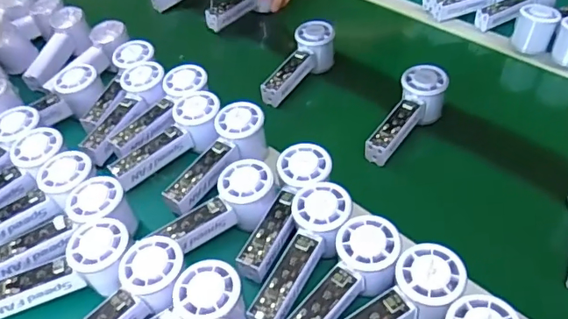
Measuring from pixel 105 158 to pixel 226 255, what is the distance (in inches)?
8.47

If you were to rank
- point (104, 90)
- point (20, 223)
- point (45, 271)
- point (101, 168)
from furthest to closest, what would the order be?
point (104, 90) > point (101, 168) > point (20, 223) > point (45, 271)

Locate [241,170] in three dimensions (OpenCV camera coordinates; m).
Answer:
(-0.045, 0.011, 0.526)

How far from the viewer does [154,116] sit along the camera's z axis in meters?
0.64

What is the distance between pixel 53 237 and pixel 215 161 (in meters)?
0.18

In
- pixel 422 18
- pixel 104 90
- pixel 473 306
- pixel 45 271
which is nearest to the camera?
pixel 473 306

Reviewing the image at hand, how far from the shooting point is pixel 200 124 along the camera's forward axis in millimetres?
603

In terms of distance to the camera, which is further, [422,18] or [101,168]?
[422,18]

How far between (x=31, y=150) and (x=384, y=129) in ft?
1.36

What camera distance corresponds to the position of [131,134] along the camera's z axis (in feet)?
2.02

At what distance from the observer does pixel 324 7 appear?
3.994 ft

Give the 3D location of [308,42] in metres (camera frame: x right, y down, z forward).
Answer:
(0.035, -0.171, 0.735)

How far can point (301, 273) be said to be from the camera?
0.46 m

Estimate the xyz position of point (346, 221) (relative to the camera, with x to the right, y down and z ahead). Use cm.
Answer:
(5.9, 5.9, 47.6)

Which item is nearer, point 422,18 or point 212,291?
point 212,291

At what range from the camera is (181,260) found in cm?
44.9

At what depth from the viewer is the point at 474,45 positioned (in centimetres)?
87.1

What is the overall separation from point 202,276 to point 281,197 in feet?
0.41

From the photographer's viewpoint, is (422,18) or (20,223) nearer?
(20,223)

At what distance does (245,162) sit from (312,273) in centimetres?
13.7

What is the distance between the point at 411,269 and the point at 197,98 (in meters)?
0.33

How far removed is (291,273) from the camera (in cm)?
46.0

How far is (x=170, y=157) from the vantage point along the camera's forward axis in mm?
604
